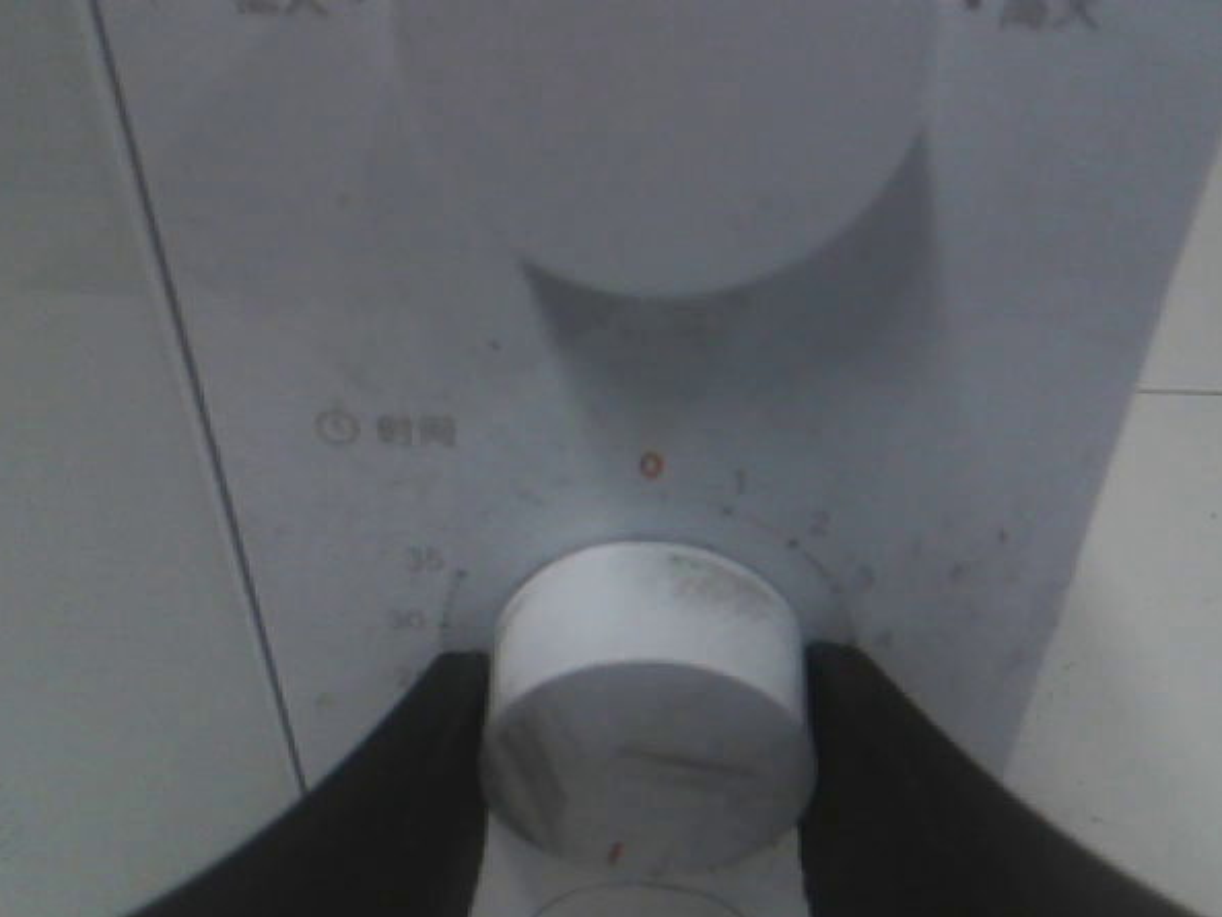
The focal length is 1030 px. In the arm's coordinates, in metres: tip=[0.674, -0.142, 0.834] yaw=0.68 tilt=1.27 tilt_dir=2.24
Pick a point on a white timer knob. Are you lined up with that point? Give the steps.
White timer knob: at (654, 701)
Where the gripper would land if lowered vertically: (642, 721)
Gap right in the image ~ 0.000 m
Gap up in the image ~ -0.011 m
Image right, in the arm's axes = (cos(yaw), sin(yaw)) = (cos(0.68), sin(0.68)) = (0.778, 0.629)
Image up, in the arm's axes = (-sin(yaw), cos(yaw)) = (-0.629, 0.778)
Move = gap right * image right + gap up * image up = 0.000 * (0.778, 0.629) + (-0.011) * (-0.629, 0.778) = (0.007, -0.009) m
Goal = tip + move = (0.674, -0.142) + (0.007, -0.009) = (0.681, -0.151) m
Distance to move = sqrt(0.007**2 + (-0.009)**2) = 0.011 m
Lined up (within 0.02 m)? 0.011 < 0.02, so yes
